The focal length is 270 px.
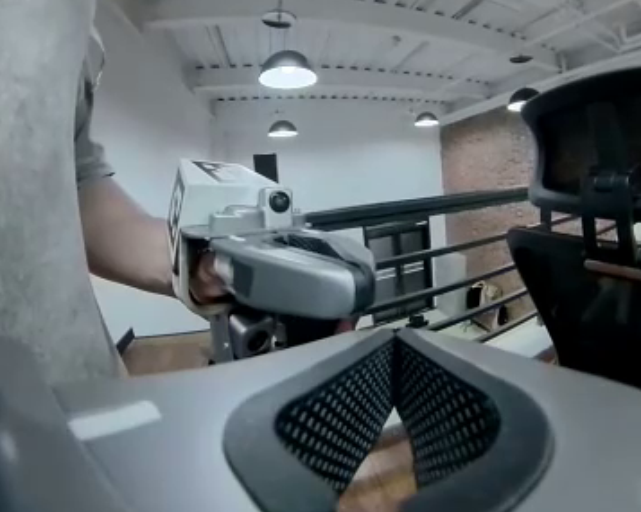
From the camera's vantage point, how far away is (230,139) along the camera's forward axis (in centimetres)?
567.7

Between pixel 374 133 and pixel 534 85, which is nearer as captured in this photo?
pixel 534 85

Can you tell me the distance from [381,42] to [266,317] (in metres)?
4.24

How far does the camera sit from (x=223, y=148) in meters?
5.71

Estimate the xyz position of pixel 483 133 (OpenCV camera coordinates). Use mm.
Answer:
(3570, -2679, 4854)

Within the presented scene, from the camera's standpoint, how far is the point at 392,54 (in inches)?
133.69

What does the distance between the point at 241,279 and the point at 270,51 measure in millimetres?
4385

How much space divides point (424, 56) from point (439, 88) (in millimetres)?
1048

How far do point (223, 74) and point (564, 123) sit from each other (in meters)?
4.91

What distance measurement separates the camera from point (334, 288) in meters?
0.12

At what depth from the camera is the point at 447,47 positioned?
2975 millimetres

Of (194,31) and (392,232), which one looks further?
(392,232)

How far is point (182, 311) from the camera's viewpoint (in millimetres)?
4071

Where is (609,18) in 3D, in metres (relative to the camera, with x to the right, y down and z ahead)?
(3.296, -2.751, 1.203)

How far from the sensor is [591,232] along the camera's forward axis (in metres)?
0.23

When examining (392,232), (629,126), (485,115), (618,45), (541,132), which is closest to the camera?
(629,126)

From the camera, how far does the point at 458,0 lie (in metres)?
1.85

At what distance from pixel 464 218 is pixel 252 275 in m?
7.12

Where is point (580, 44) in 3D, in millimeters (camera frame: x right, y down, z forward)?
(3803, -3142, 2030)

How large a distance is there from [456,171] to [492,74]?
276.6cm

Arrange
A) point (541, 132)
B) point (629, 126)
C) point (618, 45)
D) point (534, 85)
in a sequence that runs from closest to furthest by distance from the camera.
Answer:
point (629, 126)
point (541, 132)
point (618, 45)
point (534, 85)

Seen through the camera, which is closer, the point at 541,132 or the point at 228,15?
the point at 541,132

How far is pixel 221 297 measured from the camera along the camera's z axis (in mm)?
208
